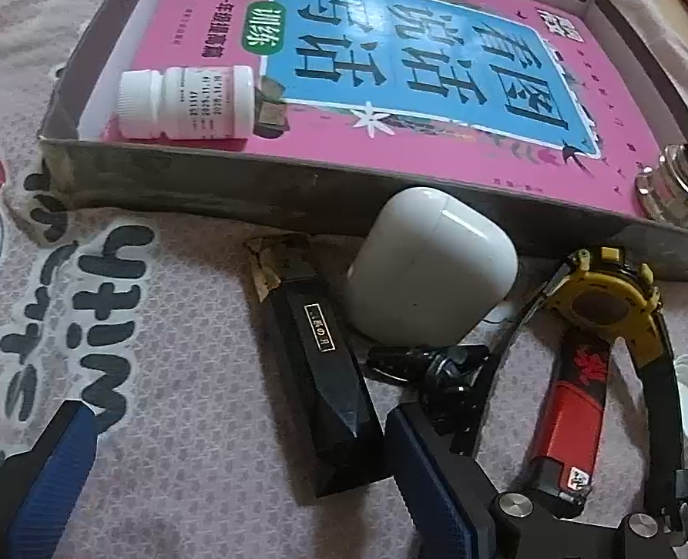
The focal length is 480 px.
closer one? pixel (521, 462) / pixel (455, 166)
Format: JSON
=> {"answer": "pixel (521, 462)"}
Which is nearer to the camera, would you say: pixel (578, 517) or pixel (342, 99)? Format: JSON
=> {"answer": "pixel (578, 517)"}
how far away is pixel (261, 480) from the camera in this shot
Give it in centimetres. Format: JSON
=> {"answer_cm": 12.4}
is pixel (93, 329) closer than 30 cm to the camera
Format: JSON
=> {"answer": true}
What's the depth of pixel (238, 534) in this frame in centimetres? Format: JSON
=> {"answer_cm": 11.6}
